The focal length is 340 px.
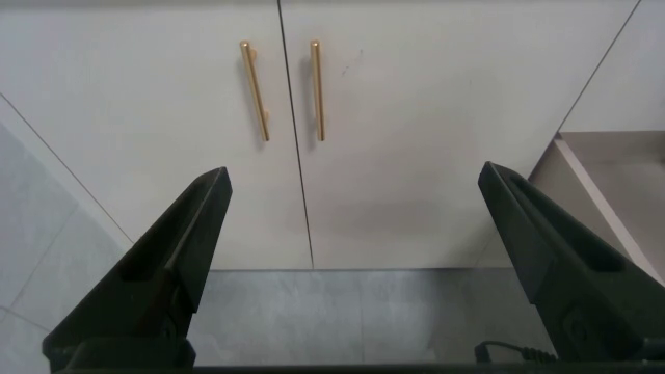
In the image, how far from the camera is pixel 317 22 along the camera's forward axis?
376 mm

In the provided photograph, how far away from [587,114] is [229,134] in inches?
20.70

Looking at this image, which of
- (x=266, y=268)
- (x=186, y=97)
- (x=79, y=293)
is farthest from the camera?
(x=266, y=268)

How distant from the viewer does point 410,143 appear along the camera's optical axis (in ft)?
1.713

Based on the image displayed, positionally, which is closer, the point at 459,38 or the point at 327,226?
the point at 459,38

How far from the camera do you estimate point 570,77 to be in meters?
0.436

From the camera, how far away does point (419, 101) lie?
46.1cm

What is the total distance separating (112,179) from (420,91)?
52.5 centimetres

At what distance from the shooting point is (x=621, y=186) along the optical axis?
0.603 meters

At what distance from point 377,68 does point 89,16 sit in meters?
0.331

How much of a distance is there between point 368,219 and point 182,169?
35.4 centimetres

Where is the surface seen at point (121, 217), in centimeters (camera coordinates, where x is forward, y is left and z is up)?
(66.4, 41.1, -5.5)

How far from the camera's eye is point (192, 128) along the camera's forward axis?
495mm

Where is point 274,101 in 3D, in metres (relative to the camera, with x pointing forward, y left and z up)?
(0.457, 0.073, 0.120)

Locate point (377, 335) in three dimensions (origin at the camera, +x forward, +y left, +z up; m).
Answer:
(0.825, -0.119, -0.357)

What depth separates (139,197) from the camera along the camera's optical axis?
2.026 ft

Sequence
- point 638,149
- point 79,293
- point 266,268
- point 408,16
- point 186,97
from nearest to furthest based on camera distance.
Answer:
1. point 408,16
2. point 186,97
3. point 638,149
4. point 79,293
5. point 266,268

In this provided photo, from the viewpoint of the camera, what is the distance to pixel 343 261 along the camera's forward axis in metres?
0.804

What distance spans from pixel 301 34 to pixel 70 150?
1.378 feet

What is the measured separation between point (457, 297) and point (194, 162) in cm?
72.8

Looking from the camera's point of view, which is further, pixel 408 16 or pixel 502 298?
pixel 502 298

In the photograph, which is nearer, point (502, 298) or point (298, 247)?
point (298, 247)

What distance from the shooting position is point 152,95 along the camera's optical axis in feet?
1.478
